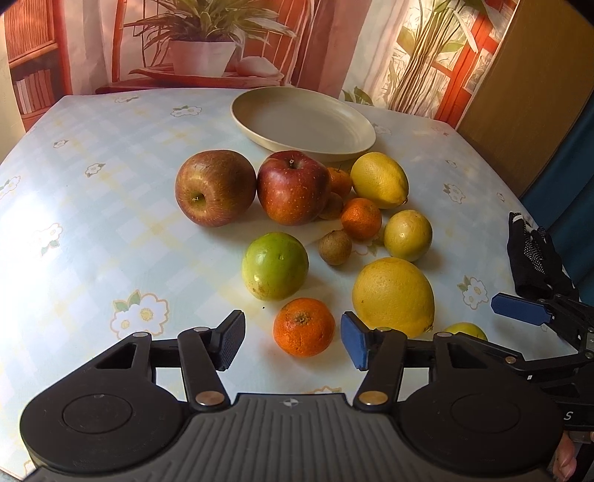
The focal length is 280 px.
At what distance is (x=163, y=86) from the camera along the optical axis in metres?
0.487

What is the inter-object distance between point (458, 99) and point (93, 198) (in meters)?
0.836

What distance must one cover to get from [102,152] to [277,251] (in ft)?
0.872

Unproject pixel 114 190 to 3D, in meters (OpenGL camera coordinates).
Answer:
(-0.178, 0.061, -0.234)

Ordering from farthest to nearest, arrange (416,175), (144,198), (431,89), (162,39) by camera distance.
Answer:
(431,89) > (162,39) > (416,175) > (144,198)

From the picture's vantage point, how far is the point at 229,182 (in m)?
0.191

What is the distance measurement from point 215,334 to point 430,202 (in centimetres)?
31.4

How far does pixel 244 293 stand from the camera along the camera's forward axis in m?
0.201

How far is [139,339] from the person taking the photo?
8.5cm

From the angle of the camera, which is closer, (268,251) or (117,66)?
(268,251)

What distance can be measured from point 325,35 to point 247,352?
1.954 ft

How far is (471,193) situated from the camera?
14.26 inches

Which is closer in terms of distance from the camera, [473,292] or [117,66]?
[473,292]

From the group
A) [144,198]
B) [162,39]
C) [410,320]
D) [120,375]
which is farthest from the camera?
[162,39]

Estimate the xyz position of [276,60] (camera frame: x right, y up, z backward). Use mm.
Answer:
(-30, 399, -484)

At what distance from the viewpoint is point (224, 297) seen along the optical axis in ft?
0.642

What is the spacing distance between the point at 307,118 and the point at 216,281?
28.6 centimetres

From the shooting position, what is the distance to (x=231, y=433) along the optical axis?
0.048 metres

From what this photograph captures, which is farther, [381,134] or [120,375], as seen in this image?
[381,134]

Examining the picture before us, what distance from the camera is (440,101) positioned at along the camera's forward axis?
58.4cm

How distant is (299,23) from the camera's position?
417mm

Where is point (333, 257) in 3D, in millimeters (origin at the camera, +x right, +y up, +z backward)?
(34, -6, -217)

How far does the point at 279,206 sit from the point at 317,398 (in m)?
0.164
